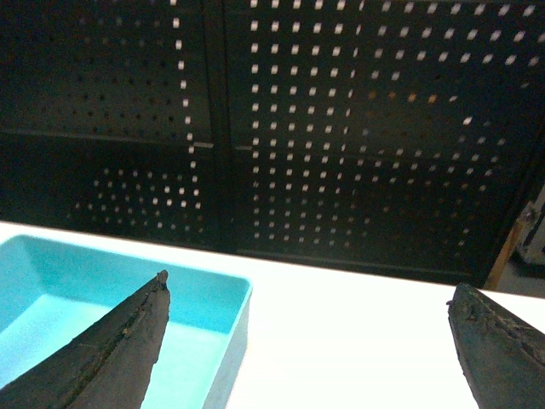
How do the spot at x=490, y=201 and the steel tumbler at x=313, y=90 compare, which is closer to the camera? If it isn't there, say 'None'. None
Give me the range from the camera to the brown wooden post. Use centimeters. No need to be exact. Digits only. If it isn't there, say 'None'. 57
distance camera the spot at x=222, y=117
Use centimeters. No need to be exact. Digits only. 72
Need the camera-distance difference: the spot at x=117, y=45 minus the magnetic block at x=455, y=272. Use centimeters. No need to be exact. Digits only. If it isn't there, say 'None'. None
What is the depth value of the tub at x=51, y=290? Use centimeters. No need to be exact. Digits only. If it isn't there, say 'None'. 46
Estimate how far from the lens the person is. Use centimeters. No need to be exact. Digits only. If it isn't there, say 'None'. None
